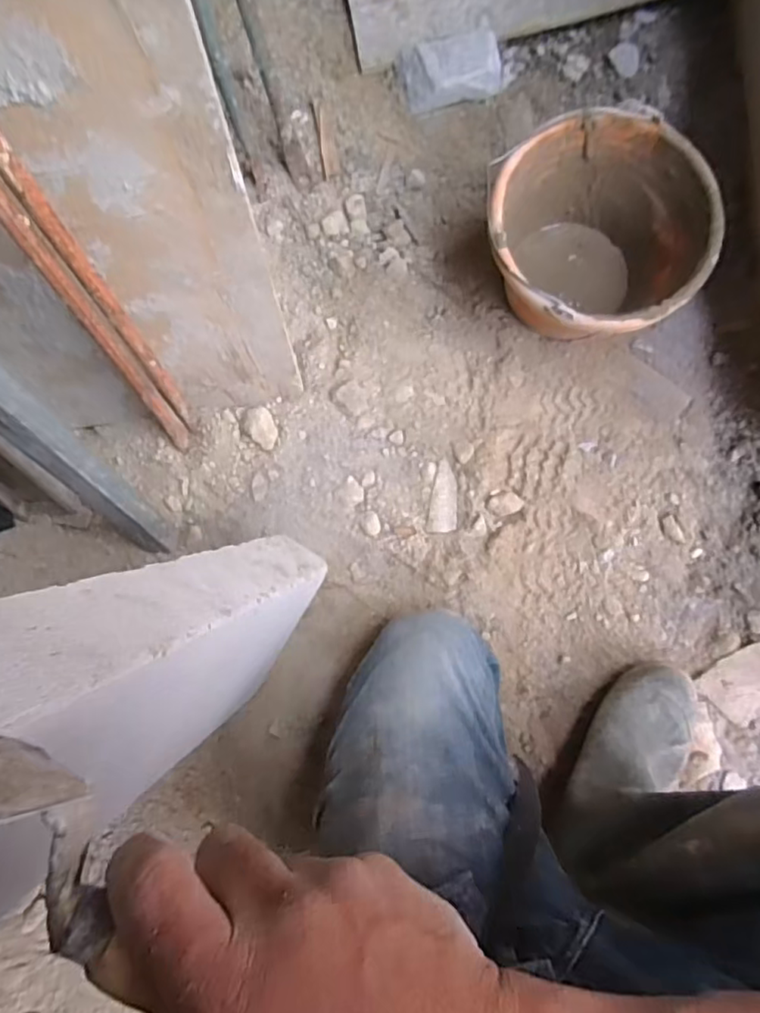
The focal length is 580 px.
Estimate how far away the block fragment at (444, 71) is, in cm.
81.4
